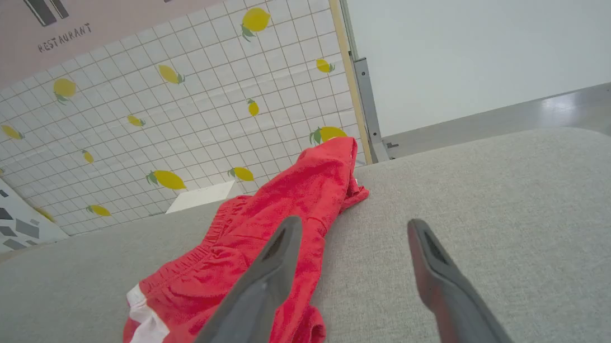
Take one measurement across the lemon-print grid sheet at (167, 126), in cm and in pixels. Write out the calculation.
Physical size: about 49.4 cm
Edges: (145, 30), (183, 191)
Size in pixels = sqrt((183 - 145)^2 + (191 - 30)^2) = 165 px
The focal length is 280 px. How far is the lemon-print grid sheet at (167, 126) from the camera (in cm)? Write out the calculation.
Depth = focal length * physical size / size in pixels = 280 * 49.4 / 165 = 83.8 cm
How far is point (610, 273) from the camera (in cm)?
19.0
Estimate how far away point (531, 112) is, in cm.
102.3
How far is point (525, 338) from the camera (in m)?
0.171
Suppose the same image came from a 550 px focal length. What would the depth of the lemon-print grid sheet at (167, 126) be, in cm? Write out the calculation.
Depth = focal length * physical size / size in pixels = 550 * 49.4 / 165 = 164.7 cm
